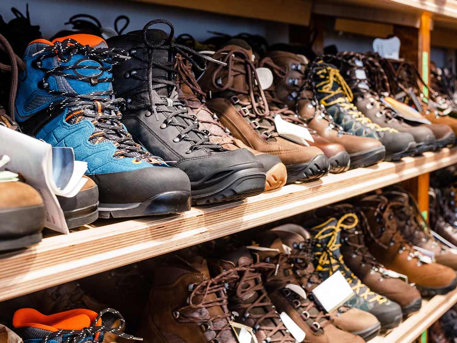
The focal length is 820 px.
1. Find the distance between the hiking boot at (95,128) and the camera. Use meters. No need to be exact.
About 0.87 m.
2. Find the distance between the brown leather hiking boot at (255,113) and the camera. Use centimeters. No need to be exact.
About 113 cm.
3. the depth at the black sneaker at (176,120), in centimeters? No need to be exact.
About 96 cm.
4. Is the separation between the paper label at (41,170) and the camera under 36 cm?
No.
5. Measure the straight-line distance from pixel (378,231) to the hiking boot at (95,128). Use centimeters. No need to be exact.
About 80 cm.
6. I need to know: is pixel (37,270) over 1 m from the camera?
No.
